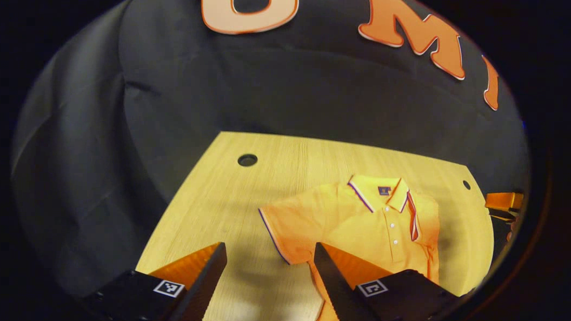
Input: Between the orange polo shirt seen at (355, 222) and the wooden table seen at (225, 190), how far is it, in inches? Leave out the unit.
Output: 11.7
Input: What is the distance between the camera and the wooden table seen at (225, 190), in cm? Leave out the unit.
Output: 37.4
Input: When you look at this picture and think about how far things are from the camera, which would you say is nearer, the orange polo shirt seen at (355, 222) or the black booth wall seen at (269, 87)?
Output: orange polo shirt
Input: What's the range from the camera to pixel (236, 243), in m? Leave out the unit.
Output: 0.273
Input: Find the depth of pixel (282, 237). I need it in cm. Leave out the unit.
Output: 28.8
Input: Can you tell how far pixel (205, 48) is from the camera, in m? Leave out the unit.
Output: 0.327
